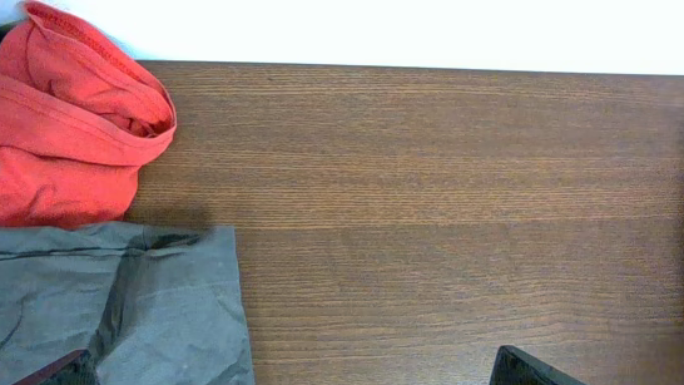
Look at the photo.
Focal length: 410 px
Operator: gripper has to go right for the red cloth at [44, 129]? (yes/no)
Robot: no
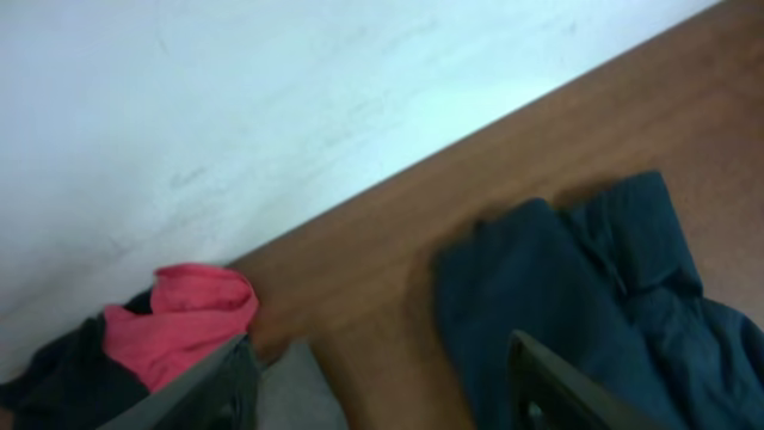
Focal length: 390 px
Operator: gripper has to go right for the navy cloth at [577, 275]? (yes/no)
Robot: yes
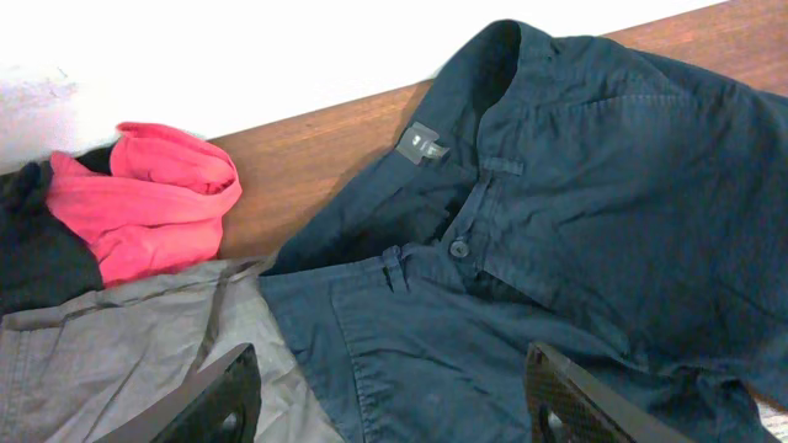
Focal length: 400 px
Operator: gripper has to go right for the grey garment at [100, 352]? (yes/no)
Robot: no
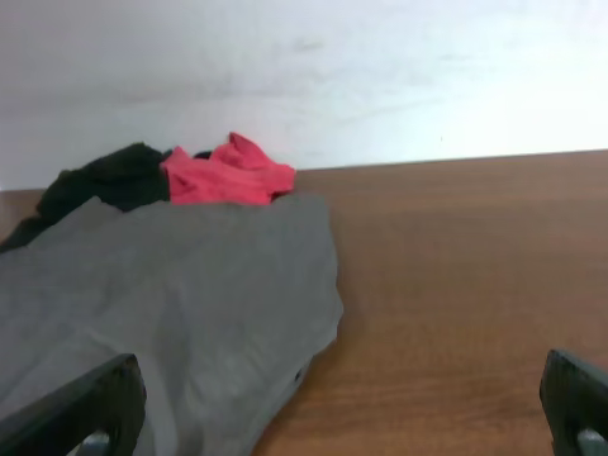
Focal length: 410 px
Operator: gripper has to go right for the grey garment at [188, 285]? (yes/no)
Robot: no
